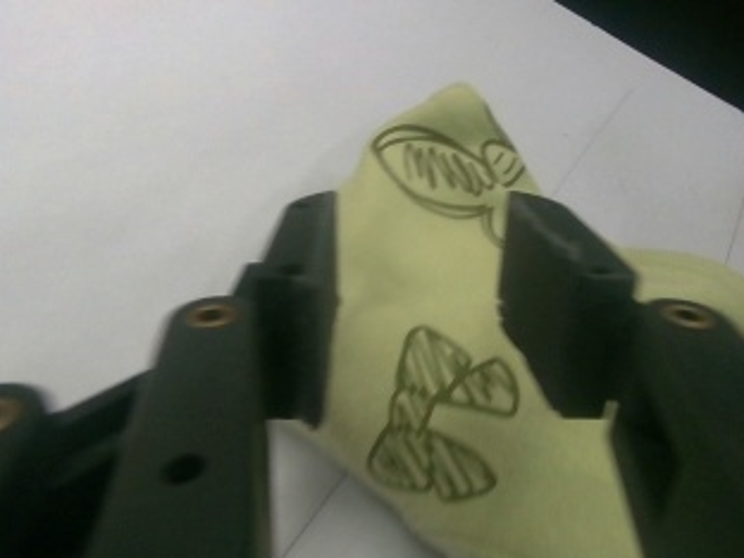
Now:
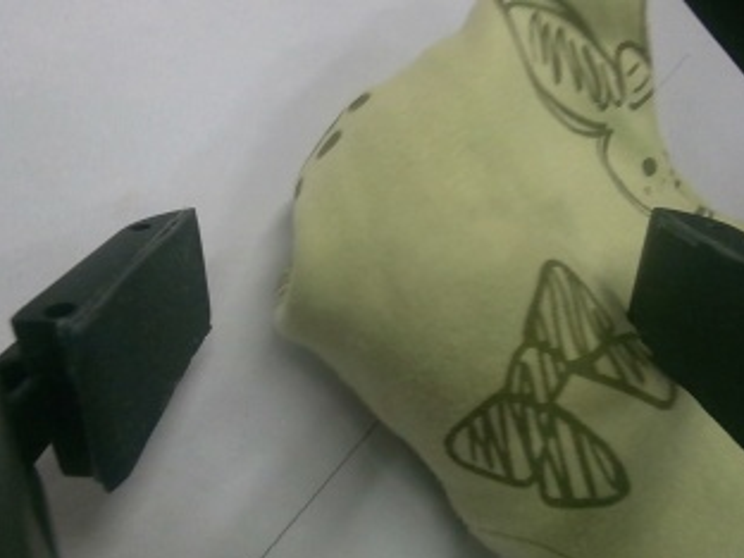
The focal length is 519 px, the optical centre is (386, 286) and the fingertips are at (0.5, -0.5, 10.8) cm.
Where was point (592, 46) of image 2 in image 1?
[460, 152]
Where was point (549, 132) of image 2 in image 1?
[428, 227]
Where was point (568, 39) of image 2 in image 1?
[439, 153]
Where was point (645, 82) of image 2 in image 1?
[513, 163]
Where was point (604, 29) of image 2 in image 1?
[466, 138]
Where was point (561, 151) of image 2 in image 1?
[441, 238]
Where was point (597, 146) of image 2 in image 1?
[481, 222]
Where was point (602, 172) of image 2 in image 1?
[485, 242]
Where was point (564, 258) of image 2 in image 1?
[431, 321]
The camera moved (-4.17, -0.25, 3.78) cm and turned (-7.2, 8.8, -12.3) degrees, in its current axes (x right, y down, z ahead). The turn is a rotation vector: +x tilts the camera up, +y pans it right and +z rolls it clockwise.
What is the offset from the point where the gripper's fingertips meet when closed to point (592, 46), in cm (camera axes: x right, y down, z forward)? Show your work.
Same point in image 1: (460, 152)
Lens distortion: small
Corrected for the turn = (460, 152) rotated by (7.2, -8.8, 12.3) degrees = (416, 94)
Shift in x = 416 - 592 = -176 px
Pixels from centre = 416 - 386 = 30 px
Depth = (focal length * move right - pixels from centre * move ahead) / shift = (519 * (-4.17) - 30 * 3.78) / (-176) = (-2164.23 - 113.4) / (-176) = -2277.63 / (-176) = 12.9 cm
Right of the camera = (x - centre x) * depth / focal length = (592 - 386) * 12.9 / 519 = 5.1 cm
Down from the camera = (y - centre y) * depth / focal length = (46 - 286) * 12.9 / 519 = -6.0 cm
From the fingertips = (right, down, depth) - fingertips = (5.1, -6.0, 12.9) - (0.5, -0.5, 10.8) = (4.6, -5.5, 2.1) cm
Would closing now pinch that exact spot? no
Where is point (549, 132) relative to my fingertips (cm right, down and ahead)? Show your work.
Same point in image 1: (428, 227)
Lens distortion: small
Corrected for the turn = (428, 227) rotated by (7.2, -8.8, 12.3) degrees = (368, 162)
Shift in x = 368 - 549 = -181 px
Pixels from centre = 368 - 386 = -18 px
Depth = (focal length * move right - pixels from centre * move ahead) / shift = (519 * (-4.17) - (-18) * 3.78) / (-181) = (-2164.23 - (-68.04)) / (-181) = -2096.19 / (-181) = 11.6 cm
Right of the camera = (x - centre x) * depth / focal length = (549 - 386) * 11.6 / 519 = 3.6 cm
Down from the camera = (y - centre y) * depth / focal length = (132 - 286) * 11.6 / 519 = -3.4 cm
From the fingertips = (right, down, depth) - fingertips = (3.6, -3.4, 11.6) - (0.5, -0.5, 10.8) = (3.1, -2.9, 0.8) cm
Would closing now pinch that exact spot? no
